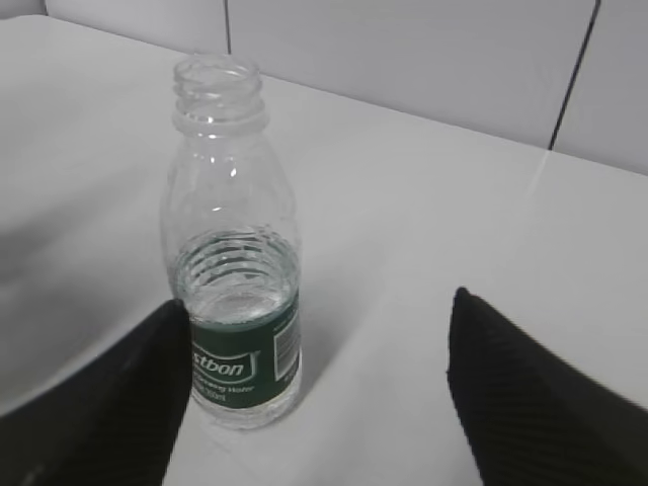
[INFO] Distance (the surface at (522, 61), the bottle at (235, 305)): 41.6 cm
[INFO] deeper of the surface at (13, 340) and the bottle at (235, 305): The surface at (13, 340)
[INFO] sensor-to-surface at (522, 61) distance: 48.6 cm
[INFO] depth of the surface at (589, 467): 6.3 cm
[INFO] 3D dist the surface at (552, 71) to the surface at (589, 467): 48.6 cm
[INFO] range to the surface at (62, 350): 28.8 cm
